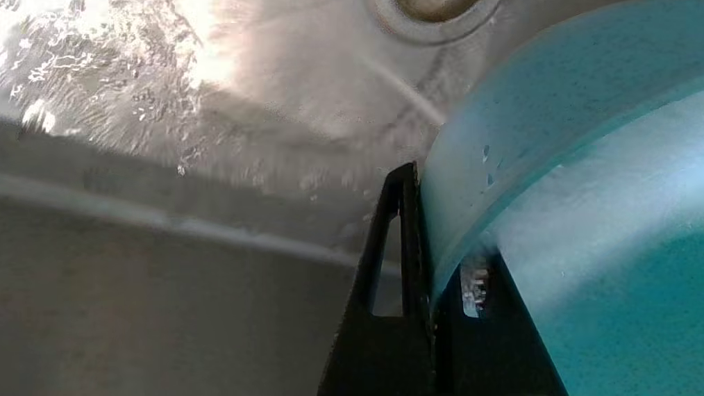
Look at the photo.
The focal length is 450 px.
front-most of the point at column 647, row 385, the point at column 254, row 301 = point at column 647, row 385
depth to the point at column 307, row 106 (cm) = 32
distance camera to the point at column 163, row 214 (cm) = 33
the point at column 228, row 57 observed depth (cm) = 29
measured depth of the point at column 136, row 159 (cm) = 30
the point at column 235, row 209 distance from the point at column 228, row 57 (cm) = 12
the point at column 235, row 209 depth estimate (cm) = 35
